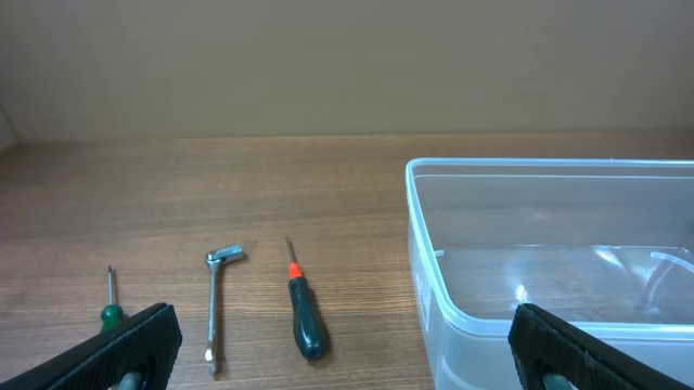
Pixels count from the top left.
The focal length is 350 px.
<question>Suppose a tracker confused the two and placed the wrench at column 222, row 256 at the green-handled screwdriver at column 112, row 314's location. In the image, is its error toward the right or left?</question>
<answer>left</answer>
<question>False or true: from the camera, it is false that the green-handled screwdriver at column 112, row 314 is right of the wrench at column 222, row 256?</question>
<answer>true</answer>
